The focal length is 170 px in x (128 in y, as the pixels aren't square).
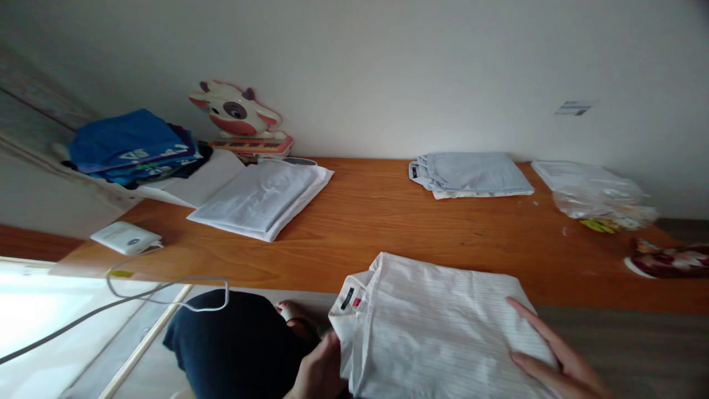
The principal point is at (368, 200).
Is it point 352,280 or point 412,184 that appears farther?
point 412,184

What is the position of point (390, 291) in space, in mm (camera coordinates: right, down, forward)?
(42, 229, 326)

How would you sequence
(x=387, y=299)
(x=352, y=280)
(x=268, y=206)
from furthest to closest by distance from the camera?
(x=268, y=206) > (x=352, y=280) > (x=387, y=299)

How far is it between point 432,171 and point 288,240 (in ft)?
1.729

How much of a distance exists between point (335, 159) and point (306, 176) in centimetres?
20.5

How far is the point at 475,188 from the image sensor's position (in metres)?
0.527

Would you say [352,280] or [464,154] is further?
[464,154]

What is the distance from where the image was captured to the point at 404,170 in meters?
0.650

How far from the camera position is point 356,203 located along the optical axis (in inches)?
20.78

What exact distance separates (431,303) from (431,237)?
18.9cm

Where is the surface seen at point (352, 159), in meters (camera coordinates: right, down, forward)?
(-0.065, -0.222, 0.712)

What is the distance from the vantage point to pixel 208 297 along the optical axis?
0.398 m

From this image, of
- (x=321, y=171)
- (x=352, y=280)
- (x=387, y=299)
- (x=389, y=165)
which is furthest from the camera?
(x=389, y=165)

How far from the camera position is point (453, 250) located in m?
0.425

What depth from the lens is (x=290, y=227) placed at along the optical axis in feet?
1.552

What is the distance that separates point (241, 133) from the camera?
1.903 ft

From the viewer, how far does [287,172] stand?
22.25 inches

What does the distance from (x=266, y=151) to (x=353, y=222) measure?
17.21 inches

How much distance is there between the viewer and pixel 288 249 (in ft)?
1.405

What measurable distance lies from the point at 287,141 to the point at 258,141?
95 millimetres

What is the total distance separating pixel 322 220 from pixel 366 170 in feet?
1.001

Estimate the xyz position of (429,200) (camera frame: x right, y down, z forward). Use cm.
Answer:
(19.3, 0.2, 54.4)

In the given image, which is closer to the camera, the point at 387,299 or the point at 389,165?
the point at 387,299
